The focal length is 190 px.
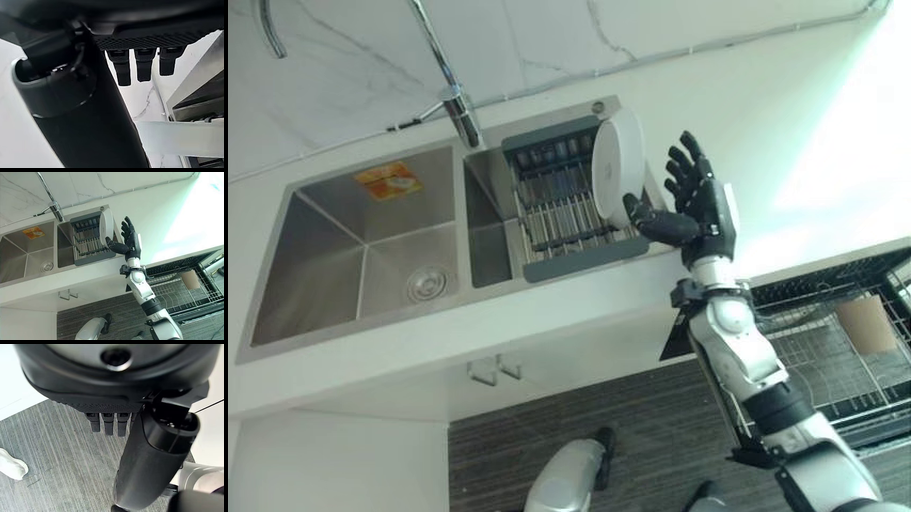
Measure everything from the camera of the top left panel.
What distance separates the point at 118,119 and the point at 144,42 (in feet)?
0.107

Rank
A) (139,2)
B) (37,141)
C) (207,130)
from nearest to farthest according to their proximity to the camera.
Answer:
(139,2) < (207,130) < (37,141)

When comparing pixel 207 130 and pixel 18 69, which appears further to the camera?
pixel 207 130

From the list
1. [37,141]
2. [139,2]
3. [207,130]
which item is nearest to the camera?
[139,2]

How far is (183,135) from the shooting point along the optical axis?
159mm

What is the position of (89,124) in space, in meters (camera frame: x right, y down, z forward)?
(-0.008, 0.014, 0.063)

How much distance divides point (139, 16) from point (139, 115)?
1.667 ft

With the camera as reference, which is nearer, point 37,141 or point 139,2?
point 139,2

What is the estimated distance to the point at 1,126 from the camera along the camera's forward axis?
1.981 feet

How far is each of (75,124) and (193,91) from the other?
0.182m

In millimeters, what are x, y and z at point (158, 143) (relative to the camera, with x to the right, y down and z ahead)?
(42, 54, 163)

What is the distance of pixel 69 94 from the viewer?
0.059 m

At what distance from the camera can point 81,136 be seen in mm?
64

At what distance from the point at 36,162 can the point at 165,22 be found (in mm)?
615

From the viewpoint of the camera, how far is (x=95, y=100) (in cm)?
6.2

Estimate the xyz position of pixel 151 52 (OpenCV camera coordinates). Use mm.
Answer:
(28, -22, 132)

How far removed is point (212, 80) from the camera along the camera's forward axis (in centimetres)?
15.8

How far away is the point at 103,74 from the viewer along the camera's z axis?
0.212ft

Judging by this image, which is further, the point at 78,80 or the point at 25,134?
the point at 25,134

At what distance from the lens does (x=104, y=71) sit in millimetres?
66

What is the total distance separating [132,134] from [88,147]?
18 millimetres

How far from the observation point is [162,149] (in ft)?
0.532

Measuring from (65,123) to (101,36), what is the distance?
0.032 m
